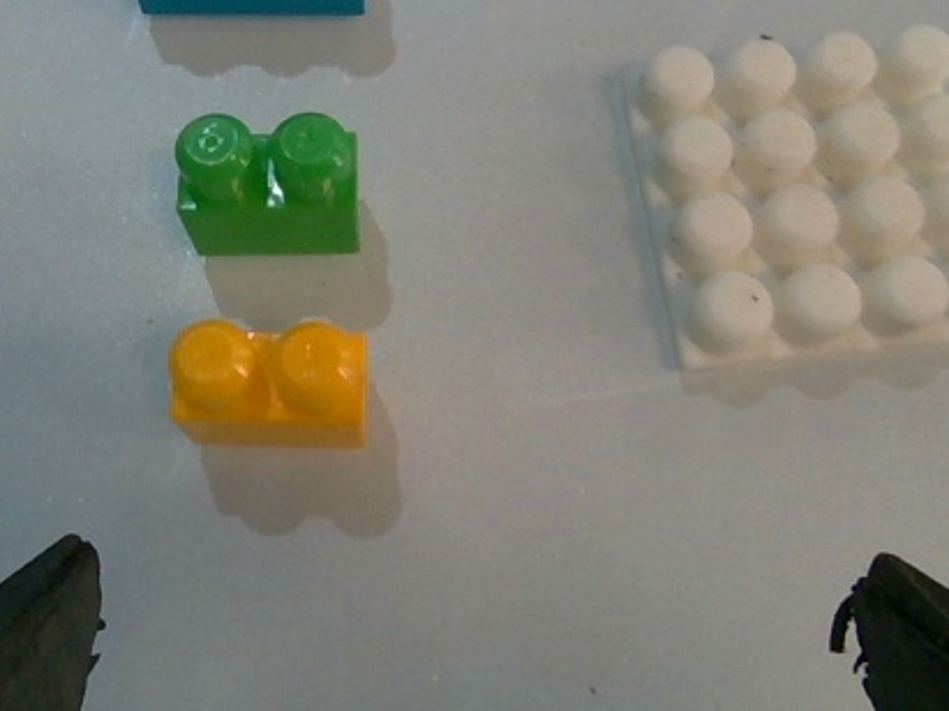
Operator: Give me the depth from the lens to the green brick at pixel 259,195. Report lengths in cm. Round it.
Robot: The z-distance from the camera to the green brick at pixel 259,195 is 31 centimetres.
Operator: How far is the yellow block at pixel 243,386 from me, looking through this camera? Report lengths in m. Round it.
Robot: The yellow block at pixel 243,386 lies at roughly 0.28 metres from the camera.
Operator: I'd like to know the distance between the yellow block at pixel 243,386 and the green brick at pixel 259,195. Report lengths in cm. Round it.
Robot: The segment joining the yellow block at pixel 243,386 and the green brick at pixel 259,195 has a length of 7 centimetres.
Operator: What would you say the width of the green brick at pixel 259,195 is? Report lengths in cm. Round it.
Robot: Measured across, the green brick at pixel 259,195 comes to 6 centimetres.
